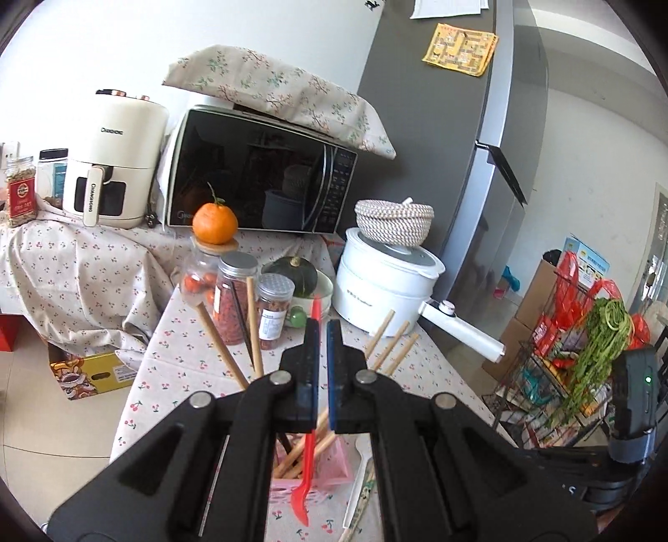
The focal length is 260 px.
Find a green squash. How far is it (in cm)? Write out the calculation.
Location: (295, 268)
Opposite edges: (277, 259), (315, 289)
Size in pixels = sqrt((315 - 277)^2 + (289 - 259)^2) = 48 px
Actual size ≈ 9.3 cm
Distance = focal length * actual size / size in pixels = 260 * 9.3 / 48 = 50.4 cm
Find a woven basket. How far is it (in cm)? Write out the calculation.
Location: (390, 222)
Opposite edges: (394, 202), (394, 244)
Size in pixels = 244 - 202 = 42 px
Actual size ≈ 8.4 cm
Distance = focal length * actual size / size in pixels = 260 * 8.4 / 42 = 52.0 cm
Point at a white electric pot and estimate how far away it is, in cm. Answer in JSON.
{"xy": [379, 277], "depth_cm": 47.5}
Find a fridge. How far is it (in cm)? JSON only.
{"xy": [464, 136], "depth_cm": 56.3}
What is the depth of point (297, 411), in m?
0.066
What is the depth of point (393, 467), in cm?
4.3
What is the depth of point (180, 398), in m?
0.259
